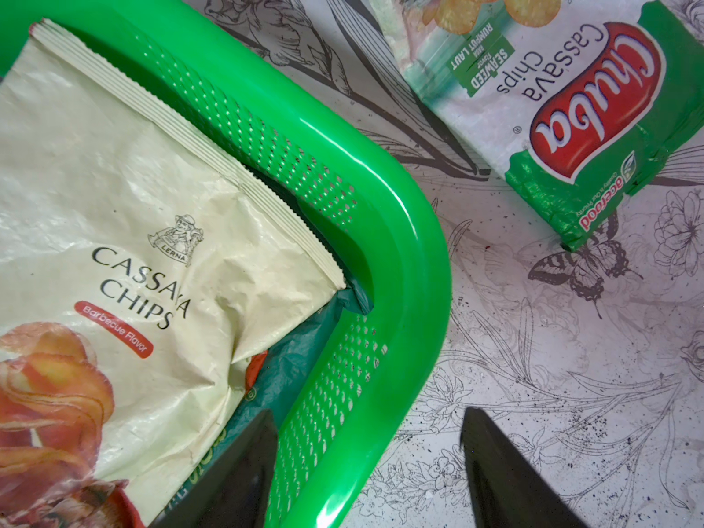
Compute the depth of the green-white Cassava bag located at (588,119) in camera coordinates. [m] Roughly 0.199 m.
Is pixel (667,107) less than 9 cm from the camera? No.
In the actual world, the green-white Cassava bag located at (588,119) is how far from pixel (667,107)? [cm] Roughly 6.7 cm.
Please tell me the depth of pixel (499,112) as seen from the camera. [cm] Roughly 20.8 cm.
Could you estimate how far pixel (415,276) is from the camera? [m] Roughly 0.132 m.
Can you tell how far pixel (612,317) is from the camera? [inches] Roughly 8.7 in.
